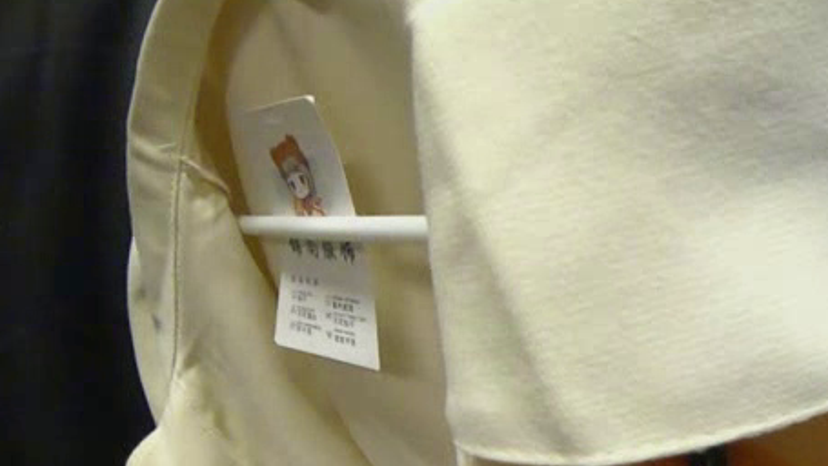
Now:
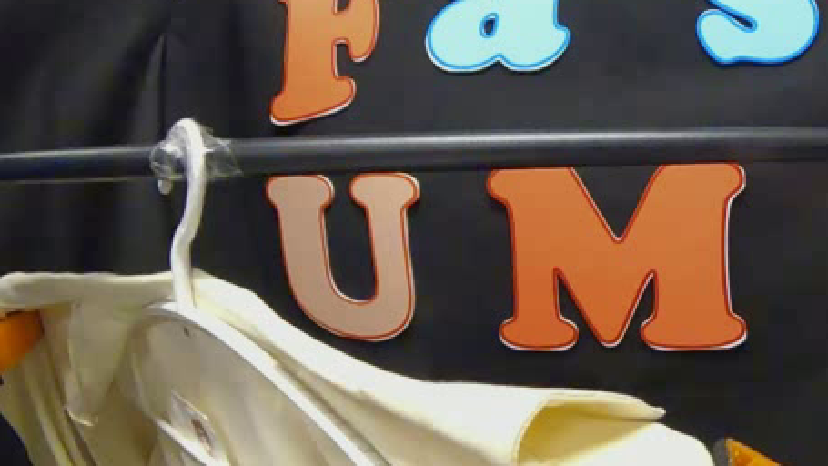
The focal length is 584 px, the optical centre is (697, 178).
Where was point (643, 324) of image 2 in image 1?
hidden
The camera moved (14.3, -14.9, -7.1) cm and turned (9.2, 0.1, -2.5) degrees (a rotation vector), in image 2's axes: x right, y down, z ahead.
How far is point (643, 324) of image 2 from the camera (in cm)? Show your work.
Same point in image 1: hidden, so can't triangulate
Depth by eye: about 84.6 cm
